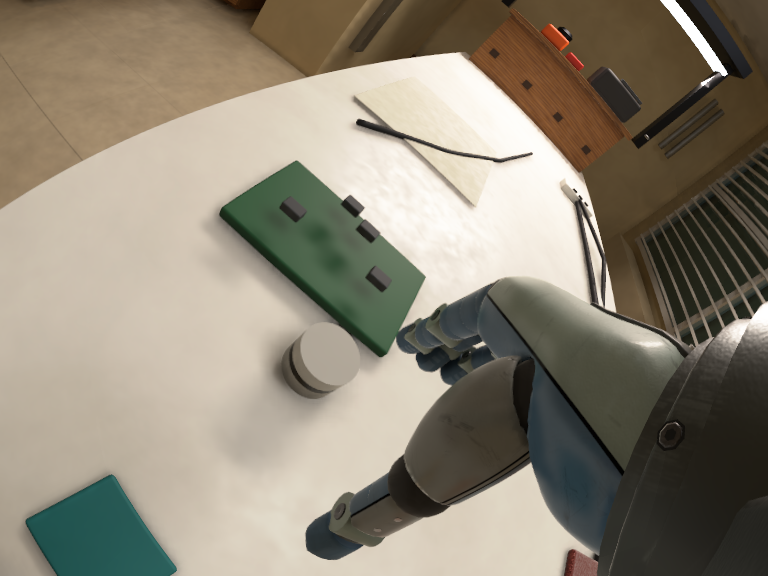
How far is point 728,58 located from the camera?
1339 millimetres

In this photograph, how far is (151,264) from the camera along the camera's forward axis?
1.178 ft

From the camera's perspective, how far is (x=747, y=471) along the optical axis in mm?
21

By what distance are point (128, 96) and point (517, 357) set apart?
2.080 metres

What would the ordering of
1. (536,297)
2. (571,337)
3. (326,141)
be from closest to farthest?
(571,337) < (536,297) < (326,141)

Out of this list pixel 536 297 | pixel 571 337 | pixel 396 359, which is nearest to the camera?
pixel 571 337

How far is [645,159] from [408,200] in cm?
462.6

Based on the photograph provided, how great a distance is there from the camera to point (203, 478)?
0.948 ft

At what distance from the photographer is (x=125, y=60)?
1491 mm

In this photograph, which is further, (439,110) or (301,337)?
(439,110)

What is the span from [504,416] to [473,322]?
0.198 feet

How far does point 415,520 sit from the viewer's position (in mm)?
89

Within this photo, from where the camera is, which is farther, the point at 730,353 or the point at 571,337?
the point at 571,337

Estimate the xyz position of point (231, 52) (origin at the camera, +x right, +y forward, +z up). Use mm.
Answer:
(-1030, 2085, 1590)

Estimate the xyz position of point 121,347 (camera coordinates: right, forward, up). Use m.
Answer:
(-0.250, 0.300, -0.057)

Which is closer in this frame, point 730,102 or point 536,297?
point 536,297

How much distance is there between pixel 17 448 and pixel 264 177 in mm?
467

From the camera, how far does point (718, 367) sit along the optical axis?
34 mm

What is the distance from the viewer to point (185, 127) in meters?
0.479

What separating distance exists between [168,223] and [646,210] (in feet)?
17.471

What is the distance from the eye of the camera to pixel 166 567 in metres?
0.219

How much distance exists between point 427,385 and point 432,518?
183 millimetres

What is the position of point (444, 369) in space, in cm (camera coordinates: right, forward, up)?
(3.0, 18.4, -4.0)
